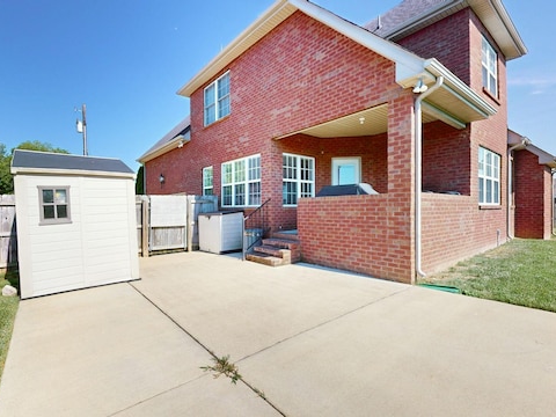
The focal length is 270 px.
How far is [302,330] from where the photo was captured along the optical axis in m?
3.13

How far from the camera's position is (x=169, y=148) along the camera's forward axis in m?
13.5

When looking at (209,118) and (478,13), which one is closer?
(478,13)

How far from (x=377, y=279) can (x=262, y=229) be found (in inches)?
147

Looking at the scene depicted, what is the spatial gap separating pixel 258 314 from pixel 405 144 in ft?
13.6

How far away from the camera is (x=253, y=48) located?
8835 mm

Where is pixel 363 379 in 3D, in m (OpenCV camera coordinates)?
(0.66, 1.36, 2.25)

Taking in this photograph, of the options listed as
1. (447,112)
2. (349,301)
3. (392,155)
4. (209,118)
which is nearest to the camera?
(349,301)

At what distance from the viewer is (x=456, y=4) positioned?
7.29 meters

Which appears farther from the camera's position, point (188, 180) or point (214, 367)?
point (188, 180)

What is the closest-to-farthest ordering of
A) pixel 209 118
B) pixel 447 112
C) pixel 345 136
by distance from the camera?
pixel 447 112 < pixel 345 136 < pixel 209 118

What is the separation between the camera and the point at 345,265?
6.10m

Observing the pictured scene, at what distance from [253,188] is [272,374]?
7.12 m

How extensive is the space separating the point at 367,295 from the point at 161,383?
131 inches

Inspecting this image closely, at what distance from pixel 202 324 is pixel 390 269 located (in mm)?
3776

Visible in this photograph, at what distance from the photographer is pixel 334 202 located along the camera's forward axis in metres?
6.33

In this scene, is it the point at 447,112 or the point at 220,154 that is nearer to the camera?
the point at 447,112

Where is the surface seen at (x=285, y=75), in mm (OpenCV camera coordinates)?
(149, -3766, 7735)

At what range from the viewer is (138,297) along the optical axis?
4.22 m

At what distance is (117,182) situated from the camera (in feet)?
16.3

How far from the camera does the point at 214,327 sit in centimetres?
316

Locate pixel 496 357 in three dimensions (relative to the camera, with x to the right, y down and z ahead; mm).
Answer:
(1950, 1354, 2722)

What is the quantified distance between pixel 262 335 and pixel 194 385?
103 cm
